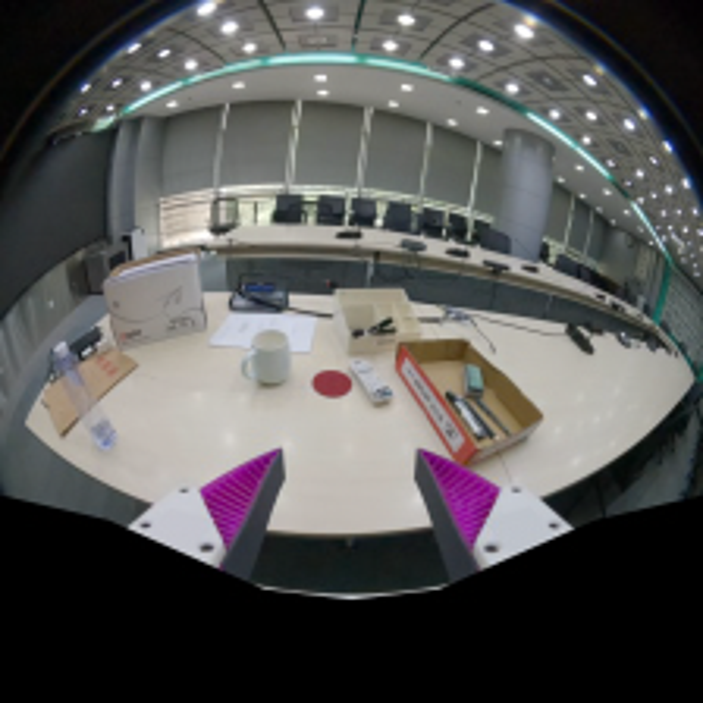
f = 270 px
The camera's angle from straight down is 56 deg.
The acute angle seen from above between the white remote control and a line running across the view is 69 deg.
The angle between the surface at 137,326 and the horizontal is 89 deg.
